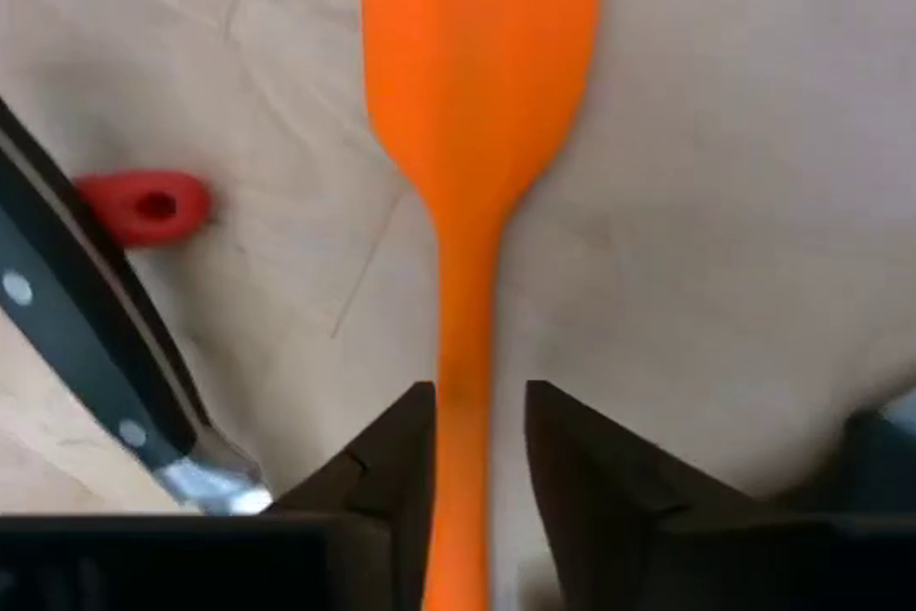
sideways alignment to the orange spatula:
Left 0.2 centimetres.
tip-to-black-handled knife offset:
Left 8.2 centimetres, up 2.3 centimetres, forward 0.2 centimetres.
